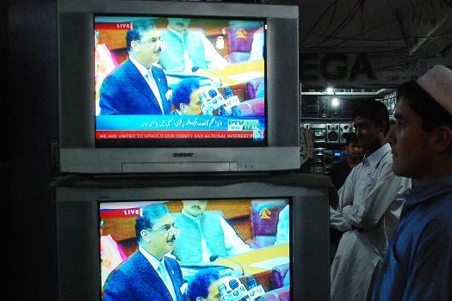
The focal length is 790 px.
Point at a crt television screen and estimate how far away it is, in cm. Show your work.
Location: (195, 272)
Endpoints: (101, 279), (290, 265)
Size in the image = √((290 - 101)² + (279 - 265)²) = 190 px
Physical size ≈ 56.5 cm
Depth = focal length × physical size / size in the image = 790 × 56.5 / 190 = 234.9 cm
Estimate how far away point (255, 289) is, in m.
2.381
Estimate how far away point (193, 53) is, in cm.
237.1
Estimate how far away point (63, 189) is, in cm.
232.1
